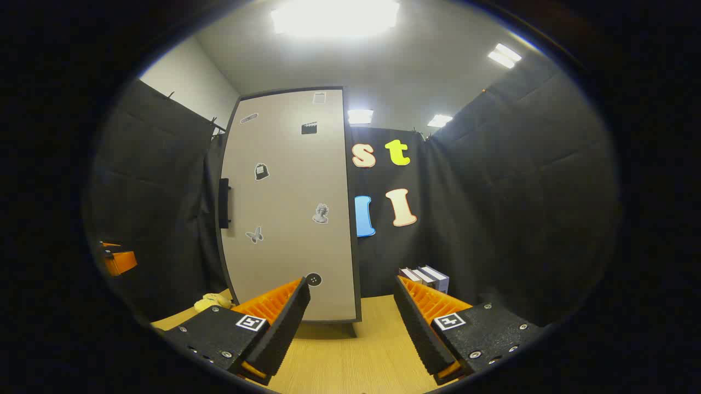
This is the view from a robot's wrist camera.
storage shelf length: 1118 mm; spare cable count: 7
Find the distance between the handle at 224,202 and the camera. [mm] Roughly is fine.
374

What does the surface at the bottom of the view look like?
It is a light yellowish-brown surface that looks like wood.

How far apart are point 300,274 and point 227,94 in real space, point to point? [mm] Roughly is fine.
2941

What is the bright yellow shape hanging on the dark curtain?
It is a lowercase letter t.

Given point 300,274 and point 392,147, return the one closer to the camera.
point 300,274

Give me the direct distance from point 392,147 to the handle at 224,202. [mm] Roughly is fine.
1380

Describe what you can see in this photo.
A wide-angle camera looks past two black and orange gripper fingers at a tall beige panel with a dark frame, a black handle and several small stickers. Dark curtains hang around the area, with colourful letters on the one at the back and some books standing below them. Bright lights shine from the ceiling above.

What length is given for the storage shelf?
The storage shelf's length is given as 1118 mm.

